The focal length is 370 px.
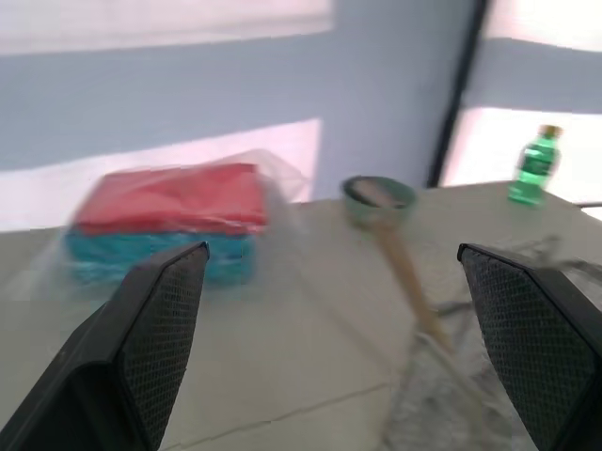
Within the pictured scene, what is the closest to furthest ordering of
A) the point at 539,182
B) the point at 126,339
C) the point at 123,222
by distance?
1. the point at 126,339
2. the point at 123,222
3. the point at 539,182

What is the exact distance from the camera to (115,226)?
420 millimetres

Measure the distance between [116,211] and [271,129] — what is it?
1.538ft

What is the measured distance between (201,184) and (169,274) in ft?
1.434

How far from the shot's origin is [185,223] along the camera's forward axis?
0.434 meters

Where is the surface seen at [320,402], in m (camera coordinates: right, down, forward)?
(0.018, 0.159, 0.337)

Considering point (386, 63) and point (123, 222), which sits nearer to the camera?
point (123, 222)

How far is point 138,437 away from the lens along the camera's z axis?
0.064m

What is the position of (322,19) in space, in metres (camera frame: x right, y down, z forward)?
(0.044, -0.420, 0.744)

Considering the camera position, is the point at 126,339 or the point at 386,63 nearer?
the point at 126,339

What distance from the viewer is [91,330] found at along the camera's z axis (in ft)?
0.204

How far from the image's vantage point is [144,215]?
16.80 inches

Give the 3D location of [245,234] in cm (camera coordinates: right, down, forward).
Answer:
(-6.6, 0.8, 45.4)

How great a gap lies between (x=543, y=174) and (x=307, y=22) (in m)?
0.550

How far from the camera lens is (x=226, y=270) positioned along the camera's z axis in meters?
0.467

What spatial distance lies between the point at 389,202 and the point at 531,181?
336mm

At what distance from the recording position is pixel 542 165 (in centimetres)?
70.6

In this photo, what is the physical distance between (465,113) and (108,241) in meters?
0.920

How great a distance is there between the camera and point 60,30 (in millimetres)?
601

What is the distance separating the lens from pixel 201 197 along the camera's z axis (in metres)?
0.471

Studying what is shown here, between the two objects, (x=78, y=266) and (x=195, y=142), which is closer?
(x=78, y=266)

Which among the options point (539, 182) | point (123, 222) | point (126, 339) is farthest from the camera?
point (539, 182)
